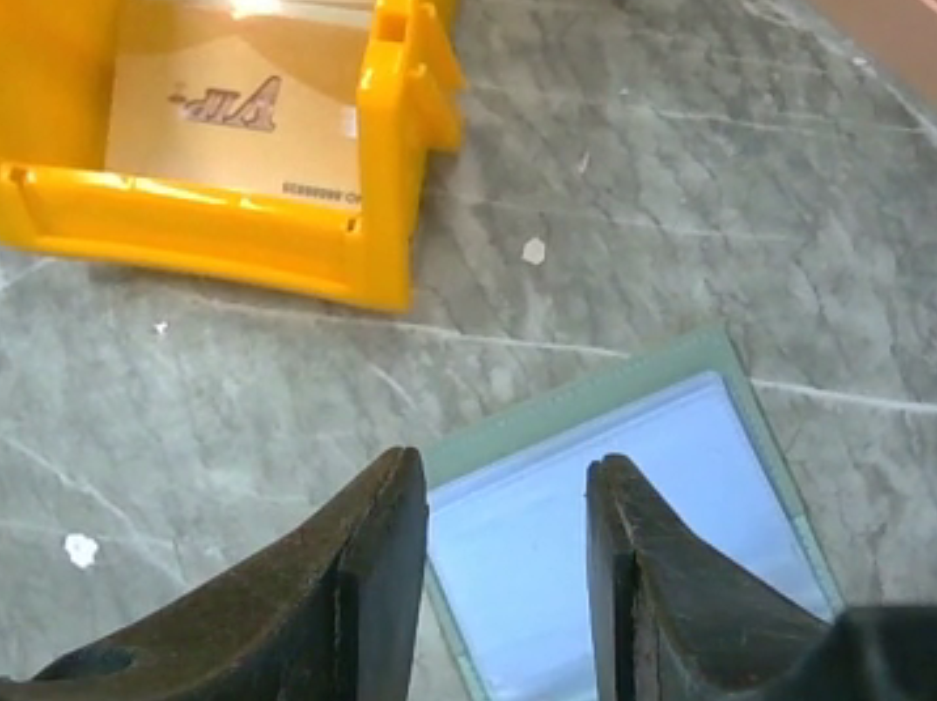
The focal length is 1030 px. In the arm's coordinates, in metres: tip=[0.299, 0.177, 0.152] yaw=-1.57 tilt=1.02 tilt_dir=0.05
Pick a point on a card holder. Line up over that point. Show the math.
Card holder: at (707, 487)
Where the gripper would land: (577, 475)
Gap right in the picture ≈ 0.036 m
Gap up in the picture ≈ -0.003 m
Picture right, in the arm's axes = (cos(yaw), sin(yaw)) = (cos(-1.57), sin(-1.57)) = (0.001, -1.000)
Picture up, in the arm's axes = (-sin(yaw), cos(yaw)) = (1.000, 0.001)
Move = gap right × picture right + gap up × picture up = 0.036 × (0.001, -1.000) + (-0.003) × (1.000, 0.001) = (-0.003, -0.036) m
New position = tip + move = (0.299, 0.177) + (-0.003, -0.036) = (0.296, 0.141) m
Length of the move = √((-0.003)² + (-0.036)²) = 0.036 m
Lined up already (within 0.02 m)? 0.036 ≥ 0.02, so no
